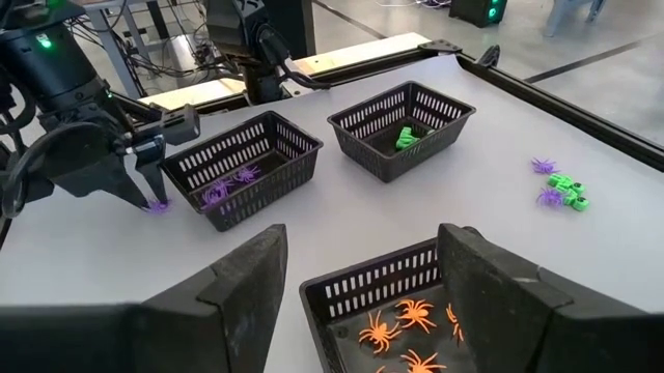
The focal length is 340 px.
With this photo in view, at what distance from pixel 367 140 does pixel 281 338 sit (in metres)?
0.287

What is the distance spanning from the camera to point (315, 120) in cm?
51.9

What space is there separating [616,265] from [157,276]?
43.9 centimetres

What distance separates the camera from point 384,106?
478 millimetres

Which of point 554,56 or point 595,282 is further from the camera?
point 554,56

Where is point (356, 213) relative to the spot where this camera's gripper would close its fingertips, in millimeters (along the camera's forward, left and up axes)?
(267, -19, -16)

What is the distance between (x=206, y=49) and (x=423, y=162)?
8.738 feet

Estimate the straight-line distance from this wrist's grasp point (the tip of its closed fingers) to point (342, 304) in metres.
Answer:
0.186

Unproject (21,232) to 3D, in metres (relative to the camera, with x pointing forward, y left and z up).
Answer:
(0.385, 0.358, -0.058)

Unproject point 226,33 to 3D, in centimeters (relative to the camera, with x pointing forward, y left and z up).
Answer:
(45.9, 14.3, 20.6)

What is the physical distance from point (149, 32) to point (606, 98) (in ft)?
11.508

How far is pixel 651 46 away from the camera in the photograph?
260.9cm

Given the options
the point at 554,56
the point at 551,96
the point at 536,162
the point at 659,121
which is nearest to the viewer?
the point at 536,162

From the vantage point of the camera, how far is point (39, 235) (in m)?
0.380

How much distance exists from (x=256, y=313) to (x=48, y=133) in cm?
31.1

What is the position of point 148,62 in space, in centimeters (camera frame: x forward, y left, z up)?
(245.1, 133.9, 89.1)

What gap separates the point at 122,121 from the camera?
31.9 cm

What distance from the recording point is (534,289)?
6.4 cm

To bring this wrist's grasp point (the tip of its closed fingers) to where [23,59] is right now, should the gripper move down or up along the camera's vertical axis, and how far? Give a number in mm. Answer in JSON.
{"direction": "up", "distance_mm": 112}

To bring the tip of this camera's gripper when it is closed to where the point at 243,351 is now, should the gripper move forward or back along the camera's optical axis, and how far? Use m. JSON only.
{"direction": "back", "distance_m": 0.043}

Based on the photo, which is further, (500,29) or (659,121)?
(500,29)

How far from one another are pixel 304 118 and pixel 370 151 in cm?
17.6

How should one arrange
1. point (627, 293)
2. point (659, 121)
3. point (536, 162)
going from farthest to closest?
point (659, 121), point (536, 162), point (627, 293)

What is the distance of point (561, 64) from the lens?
2490 millimetres

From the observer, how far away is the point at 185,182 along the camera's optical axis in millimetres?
404

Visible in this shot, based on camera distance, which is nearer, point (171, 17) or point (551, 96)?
point (551, 96)

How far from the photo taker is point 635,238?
0.326 metres
